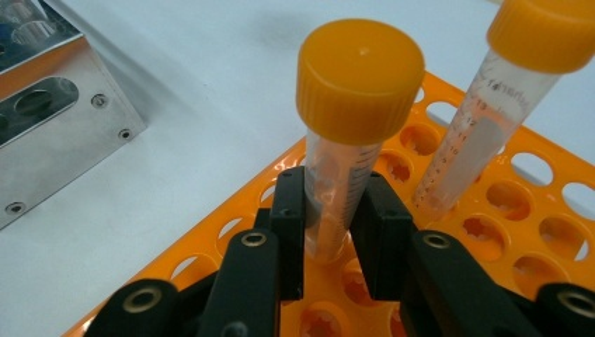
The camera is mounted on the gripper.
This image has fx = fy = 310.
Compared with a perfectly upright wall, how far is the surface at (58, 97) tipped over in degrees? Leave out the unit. 27
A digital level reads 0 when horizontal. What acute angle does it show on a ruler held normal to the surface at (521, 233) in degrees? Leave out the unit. 88
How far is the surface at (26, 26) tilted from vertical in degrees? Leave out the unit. 86
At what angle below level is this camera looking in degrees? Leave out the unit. 59
